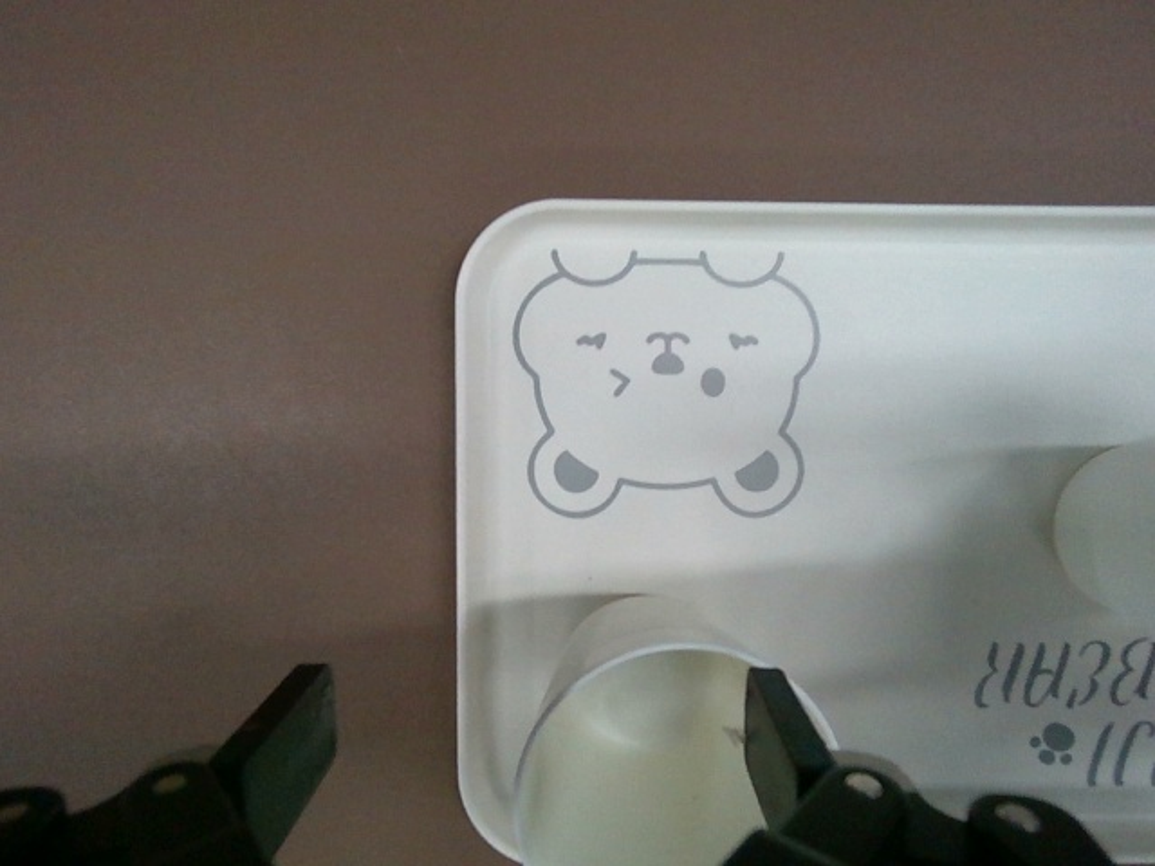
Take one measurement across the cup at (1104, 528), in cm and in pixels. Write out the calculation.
True span ≈ 5.1 cm
Edges: (1104, 451), (1104, 605)
Span in the image = 605 − 451 = 154 px
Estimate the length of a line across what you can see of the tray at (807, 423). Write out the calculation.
True span ≈ 20.4 cm
Edges: (458, 529), (1048, 531)
Span in the image = √((1048 − 458)² + (531 − 529)²) = 590 px
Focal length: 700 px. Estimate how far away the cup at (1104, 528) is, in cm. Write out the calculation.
Distance = focal length × true span / span in the image = 700 × 5.1 / 154 = 23.2 cm
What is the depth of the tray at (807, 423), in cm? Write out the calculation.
Distance = focal length × true span / span in the image = 700 × 20.4 / 590 = 24.2 cm
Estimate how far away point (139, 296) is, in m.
0.236
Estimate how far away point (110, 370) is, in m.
0.237
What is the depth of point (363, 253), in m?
0.237
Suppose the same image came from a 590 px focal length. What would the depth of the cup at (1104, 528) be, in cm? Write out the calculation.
Distance = focal length × true span / span in the image = 590 × 5.1 / 154 = 19.5 cm
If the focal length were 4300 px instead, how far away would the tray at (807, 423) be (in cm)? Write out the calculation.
Distance = focal length × true span / span in the image = 4300 × 20.4 / 590 = 148.7 cm
